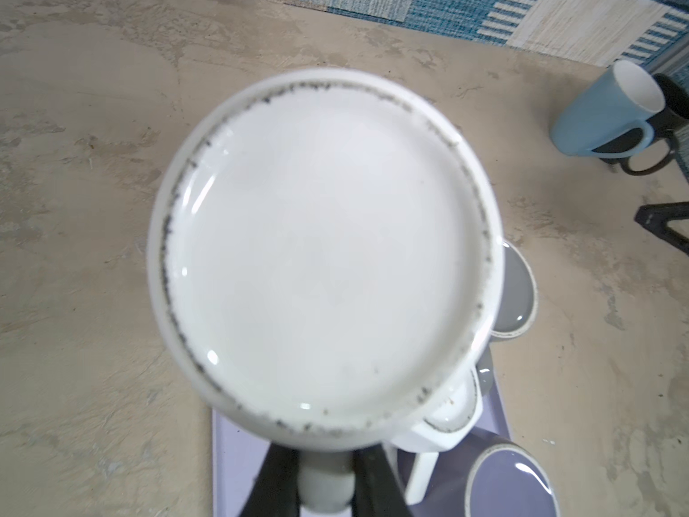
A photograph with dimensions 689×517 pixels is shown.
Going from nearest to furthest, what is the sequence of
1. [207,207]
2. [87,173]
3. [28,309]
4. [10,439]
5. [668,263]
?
1. [207,207]
2. [10,439]
3. [28,309]
4. [87,173]
5. [668,263]

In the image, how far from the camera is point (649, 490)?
13.40 inches

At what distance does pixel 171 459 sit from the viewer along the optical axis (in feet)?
0.745

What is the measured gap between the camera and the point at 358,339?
65 millimetres

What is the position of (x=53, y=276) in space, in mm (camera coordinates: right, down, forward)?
(-244, 14, 241)

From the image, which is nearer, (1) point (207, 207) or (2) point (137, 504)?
(1) point (207, 207)

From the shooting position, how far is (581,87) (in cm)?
57.4

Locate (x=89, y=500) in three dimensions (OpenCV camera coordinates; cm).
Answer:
(-18.0, 15.9, 20.7)

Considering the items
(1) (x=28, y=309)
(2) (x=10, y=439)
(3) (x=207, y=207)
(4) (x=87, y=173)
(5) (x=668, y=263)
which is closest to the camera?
(3) (x=207, y=207)

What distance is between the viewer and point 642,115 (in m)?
0.400

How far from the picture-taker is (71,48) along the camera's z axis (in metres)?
0.309

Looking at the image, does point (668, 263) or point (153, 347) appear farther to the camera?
point (668, 263)

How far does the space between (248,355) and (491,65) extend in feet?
2.029

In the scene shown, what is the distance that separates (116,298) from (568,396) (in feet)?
1.540

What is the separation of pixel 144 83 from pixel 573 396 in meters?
0.578

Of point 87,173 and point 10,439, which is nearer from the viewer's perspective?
point 10,439

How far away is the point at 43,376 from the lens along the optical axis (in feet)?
0.722

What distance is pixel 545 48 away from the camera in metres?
0.580

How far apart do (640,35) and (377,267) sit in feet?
2.797

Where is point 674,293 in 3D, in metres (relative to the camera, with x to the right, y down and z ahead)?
(0.477, 0.047, 0.458)

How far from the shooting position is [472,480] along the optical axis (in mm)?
201

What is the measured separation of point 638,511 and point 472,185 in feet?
1.504

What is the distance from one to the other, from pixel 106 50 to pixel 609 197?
0.712 metres
